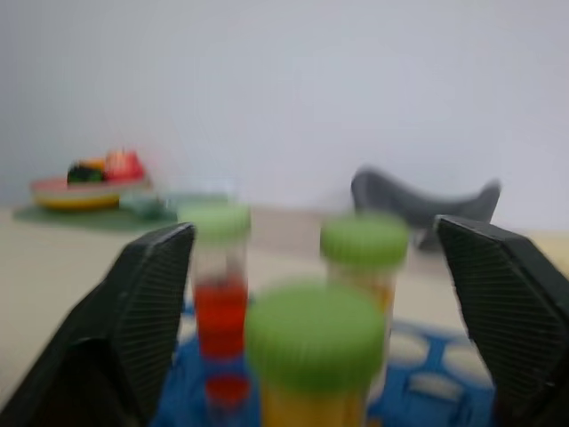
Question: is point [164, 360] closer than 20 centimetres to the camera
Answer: yes

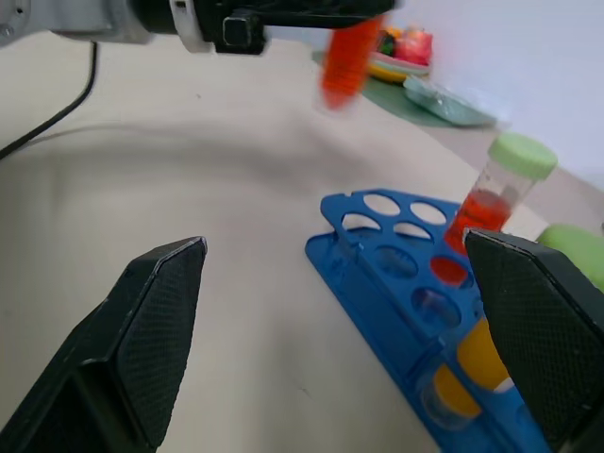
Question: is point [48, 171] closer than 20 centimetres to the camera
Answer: no

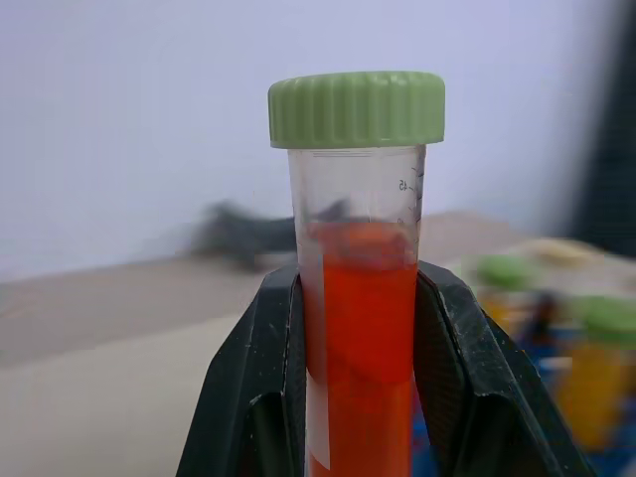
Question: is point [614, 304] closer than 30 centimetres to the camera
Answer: yes

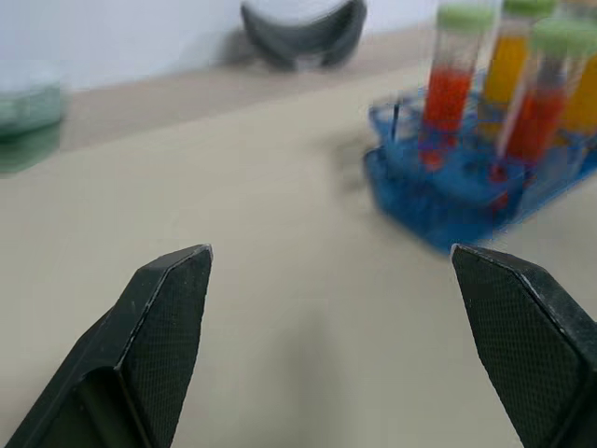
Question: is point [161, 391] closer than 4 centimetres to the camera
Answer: no

